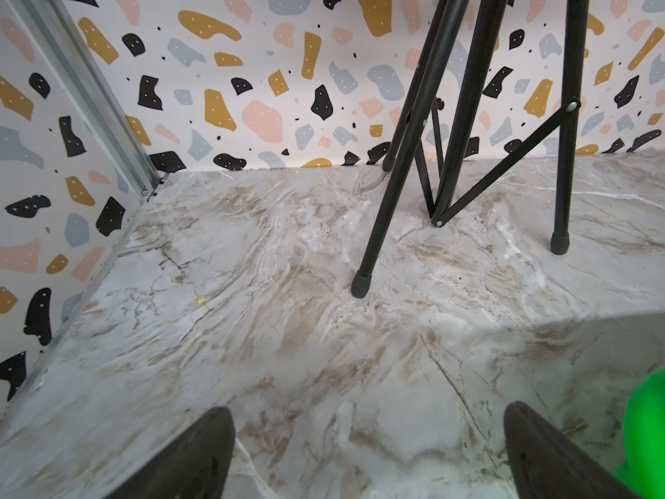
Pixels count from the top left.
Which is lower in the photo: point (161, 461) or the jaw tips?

In the photo, point (161, 461) appears lower than the jaw tips.

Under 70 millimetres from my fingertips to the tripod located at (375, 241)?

nope

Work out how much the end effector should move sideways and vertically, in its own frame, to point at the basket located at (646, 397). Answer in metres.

To line the gripper up with the basket located at (646, 397) in its own frame, it should move 0.136 metres right and 0.029 metres down.

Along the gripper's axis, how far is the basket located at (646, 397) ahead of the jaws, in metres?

For the fingertips to be even with the basket located at (646, 397), the arm must advance 0.031 metres.

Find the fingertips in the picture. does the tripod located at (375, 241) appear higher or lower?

In the picture, the tripod located at (375, 241) appears higher than the fingertips.

